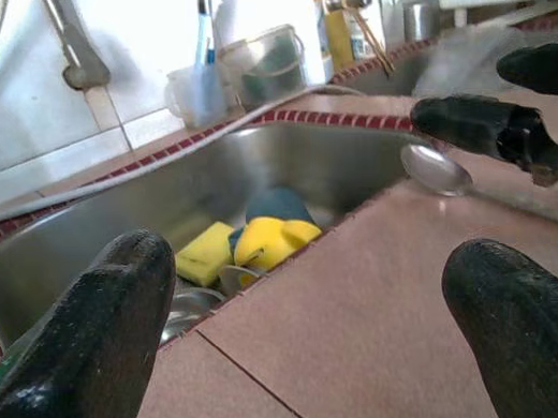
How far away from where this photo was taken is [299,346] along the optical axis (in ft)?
0.641

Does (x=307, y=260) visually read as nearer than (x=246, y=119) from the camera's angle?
Yes

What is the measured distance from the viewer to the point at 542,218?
241mm

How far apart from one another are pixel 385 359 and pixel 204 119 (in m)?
0.485

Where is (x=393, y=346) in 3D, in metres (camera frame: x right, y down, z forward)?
(0.049, 0.059, 0.183)

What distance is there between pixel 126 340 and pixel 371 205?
0.244 m

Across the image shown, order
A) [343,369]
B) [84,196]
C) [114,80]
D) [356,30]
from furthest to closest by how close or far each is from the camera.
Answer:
[356,30]
[114,80]
[84,196]
[343,369]

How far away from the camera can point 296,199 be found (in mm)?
553

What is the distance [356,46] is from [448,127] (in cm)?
65.2

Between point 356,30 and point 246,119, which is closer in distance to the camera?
point 246,119

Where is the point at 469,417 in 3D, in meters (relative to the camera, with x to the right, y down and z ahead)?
(0.066, 0.073, 0.147)

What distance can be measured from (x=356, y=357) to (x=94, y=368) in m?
0.141

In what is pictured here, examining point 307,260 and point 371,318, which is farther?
point 307,260

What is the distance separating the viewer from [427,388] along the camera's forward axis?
161 mm

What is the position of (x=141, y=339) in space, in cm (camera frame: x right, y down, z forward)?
(-2.6, 2.4, 8.0)

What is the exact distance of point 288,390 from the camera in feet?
0.573

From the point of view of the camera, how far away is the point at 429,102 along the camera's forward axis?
8.70 inches

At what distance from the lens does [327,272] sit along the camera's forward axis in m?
0.241

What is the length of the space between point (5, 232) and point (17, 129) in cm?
13.7

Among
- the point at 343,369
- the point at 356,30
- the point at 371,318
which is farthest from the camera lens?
the point at 356,30

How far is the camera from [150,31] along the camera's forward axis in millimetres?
587

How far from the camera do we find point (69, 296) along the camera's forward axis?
0.228 feet

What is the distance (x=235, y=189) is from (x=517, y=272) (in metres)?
0.542
